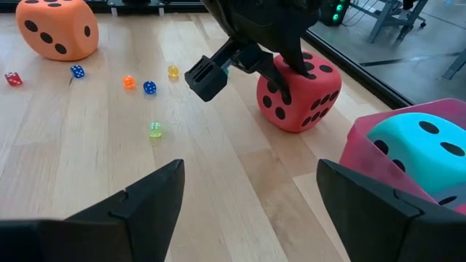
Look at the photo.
Input: Would moving the gripper rightward in the image take it from the red die at 314,88 toward the orange die at 128,79? Return JSON.
Output: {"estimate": "no"}
Input: Measuring how far the orange die at 128,79 is from the red die at 314,88, with the tape's end hooked on the orange die at 128,79, which way does the tape run across the photo: right or left? Return JSON.
Output: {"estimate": "right"}
